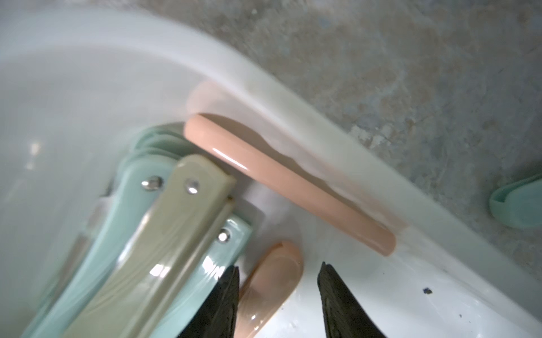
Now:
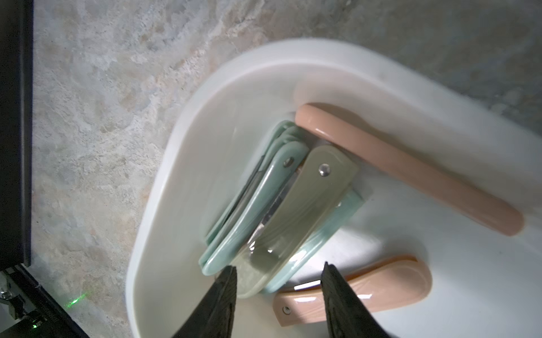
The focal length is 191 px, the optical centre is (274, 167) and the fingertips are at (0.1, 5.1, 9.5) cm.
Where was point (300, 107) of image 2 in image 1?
[191, 116]
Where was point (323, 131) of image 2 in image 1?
[219, 150]
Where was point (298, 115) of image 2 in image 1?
[189, 127]
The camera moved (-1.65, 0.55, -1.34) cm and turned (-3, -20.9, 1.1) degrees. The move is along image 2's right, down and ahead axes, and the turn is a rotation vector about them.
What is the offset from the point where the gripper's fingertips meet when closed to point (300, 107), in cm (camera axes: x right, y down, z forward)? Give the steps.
Same point in image 1: (191, 116)
Lens distortion: small
Without the rotation = (191, 116) rotated by (3, 20.9, -1.1) degrees = (264, 111)
Parallax in x = 264 − 300 = -36 px
Pixels from centre = 264 − 274 = -10 px
Depth = (focal length × move right − pixels from centre × move ahead) / parallax = (191 × (-1.65) − (-10) × (-1.34)) / (-36) = (-315.15 − 13.4) / (-36) = -328.55 / (-36) = 9.1 cm
Right of the camera ≈ 1.3 cm
Down from the camera ≈ -2.7 cm
From the fingertips = (right, down, depth) − fingertips = (1.3, -2.7, 9.1) − (0.1, 5.1, 9.5) = (1.2, -7.8, -0.4) cm
Would closing now pinch that exact spot? no
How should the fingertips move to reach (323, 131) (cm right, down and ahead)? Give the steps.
Same point in image 1: (219, 150)
Lens distortion: small
Without the rotation = (219, 150) rotated by (3, 20.9, -1.1) degrees = (290, 141)
Parallax in x = 290 − 323 = -33 px
Pixels from centre = 290 − 274 = 16 px
Depth = (focal length × move right − pixels from centre × move ahead) / parallax = (191 × (-1.65) − 16 × (-1.34)) / (-33) = (-315.15 − (-21.44)) / (-33) = -293.71 / (-33) = 8.9 cm
Right of the camera ≈ 2.3 cm
Down from the camera ≈ -1.5 cm
From the fingertips = (right, down, depth) − fingertips = (2.3, -1.5, 8.9) − (0.1, 5.1, 9.5) = (2.2, -6.6, -0.6) cm
Would closing now pinch that exact spot? no
